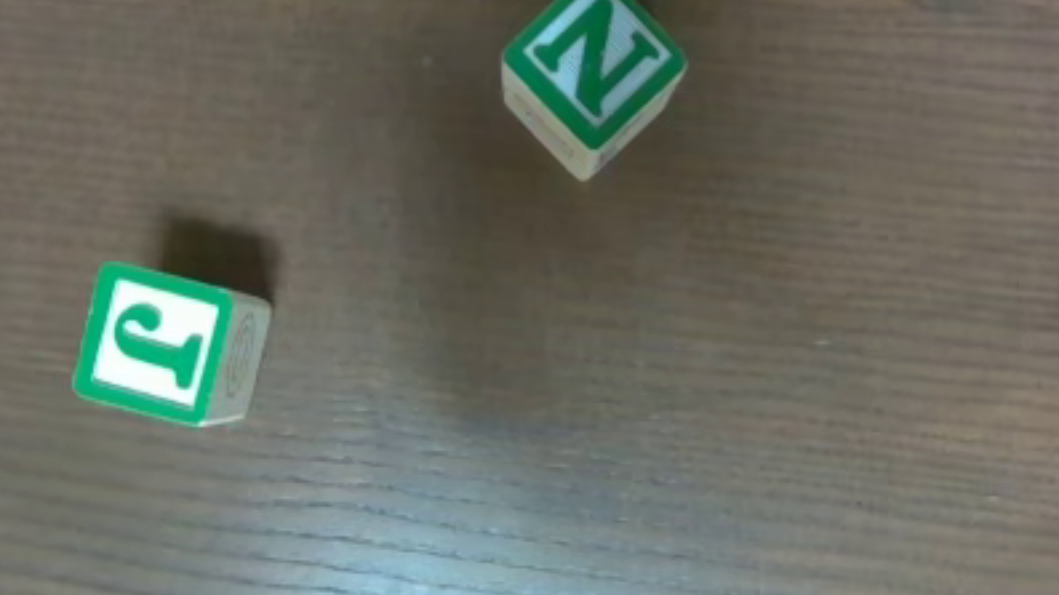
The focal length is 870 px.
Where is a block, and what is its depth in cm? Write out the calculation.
Pixel: (596, 65)
Endpoints: (538, 20), (643, 126)
Span in the image = √((643 - 538)² + (126 - 20)²) = 149 px
Actual span ≈ 3.1 cm
Depth = focal length · actual span / span in the image = 870 · 3.1 / 149 = 18.1 cm
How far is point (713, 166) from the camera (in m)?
0.213
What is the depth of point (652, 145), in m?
0.213
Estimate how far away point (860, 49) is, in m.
0.211
